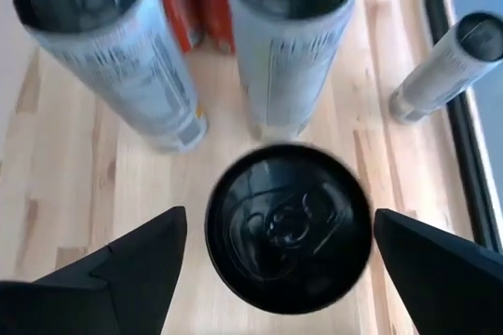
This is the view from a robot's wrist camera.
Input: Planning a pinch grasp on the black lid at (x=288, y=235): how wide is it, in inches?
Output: About 2 in.
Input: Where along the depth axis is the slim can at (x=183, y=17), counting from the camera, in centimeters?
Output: About 24 cm.
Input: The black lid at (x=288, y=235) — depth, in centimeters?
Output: About 10 cm.
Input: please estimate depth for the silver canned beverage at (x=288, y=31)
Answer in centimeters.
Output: About 12 cm.
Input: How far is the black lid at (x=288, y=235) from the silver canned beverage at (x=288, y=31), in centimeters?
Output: About 8 cm.
